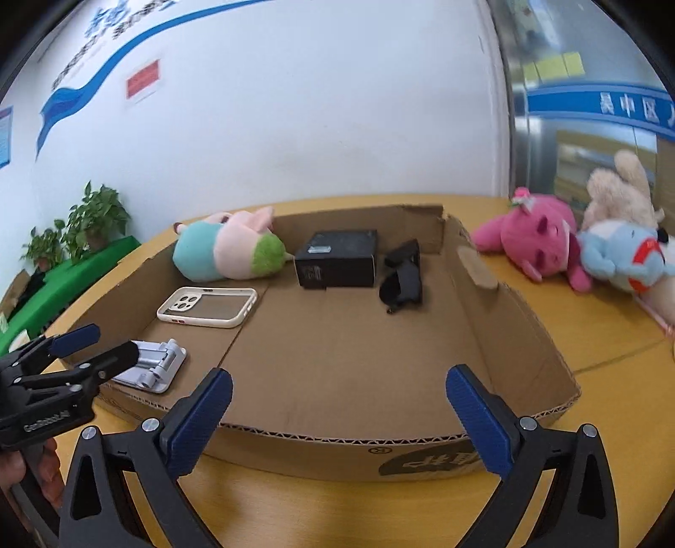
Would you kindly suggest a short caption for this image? Grippers around a cardboard box of assorted items
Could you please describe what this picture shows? A shallow cardboard box on a yellowish wooden table holds a plush toy, a phone case, a small black box and a few other items, with gripper jaws in the foreground and more plush toys to the right.
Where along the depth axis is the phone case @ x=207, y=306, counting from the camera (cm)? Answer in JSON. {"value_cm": 32.8}
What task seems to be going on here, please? Picking up or sorting items in a box
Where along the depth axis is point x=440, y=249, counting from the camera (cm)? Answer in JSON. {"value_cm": 38.8}
